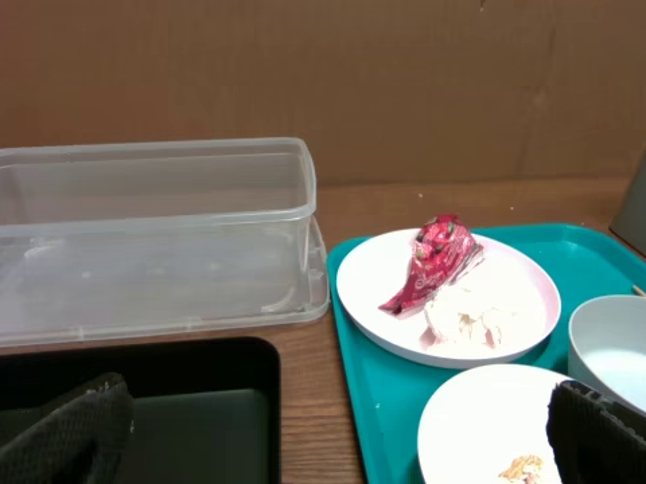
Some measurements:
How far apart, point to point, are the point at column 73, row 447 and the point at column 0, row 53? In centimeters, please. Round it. about 59cm
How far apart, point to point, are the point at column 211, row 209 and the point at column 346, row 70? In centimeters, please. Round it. about 24cm
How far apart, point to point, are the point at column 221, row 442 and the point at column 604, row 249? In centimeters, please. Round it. about 41cm
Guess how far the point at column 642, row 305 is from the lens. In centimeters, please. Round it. about 30cm
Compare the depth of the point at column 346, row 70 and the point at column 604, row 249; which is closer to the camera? the point at column 604, row 249
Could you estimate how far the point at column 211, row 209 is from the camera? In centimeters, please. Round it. about 46cm
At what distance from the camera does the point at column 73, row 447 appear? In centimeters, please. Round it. about 8cm
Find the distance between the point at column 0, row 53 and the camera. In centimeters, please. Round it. about 51cm
